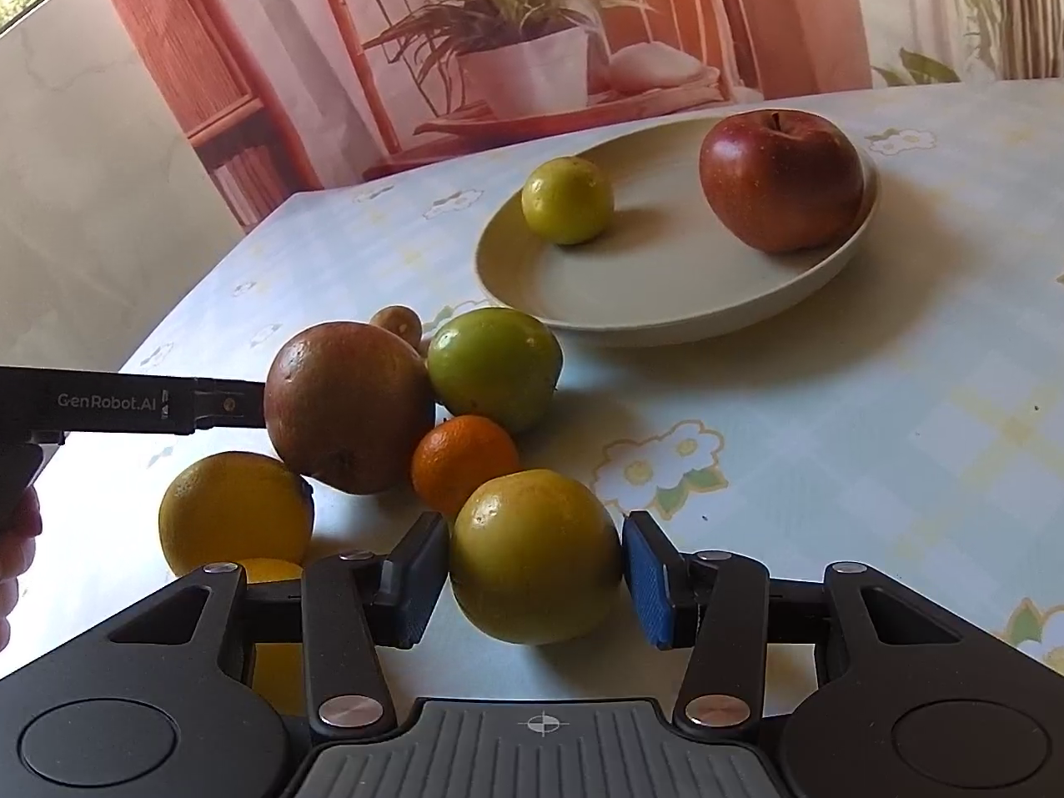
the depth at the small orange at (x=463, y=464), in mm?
195 mm.
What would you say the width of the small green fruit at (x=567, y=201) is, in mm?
48 mm.
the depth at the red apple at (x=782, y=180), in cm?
21.4 cm.
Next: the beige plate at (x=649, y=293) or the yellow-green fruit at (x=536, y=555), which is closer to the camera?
The yellow-green fruit.
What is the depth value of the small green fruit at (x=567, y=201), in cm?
30.0 cm.
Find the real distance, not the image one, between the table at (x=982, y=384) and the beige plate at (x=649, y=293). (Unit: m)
0.145 m.
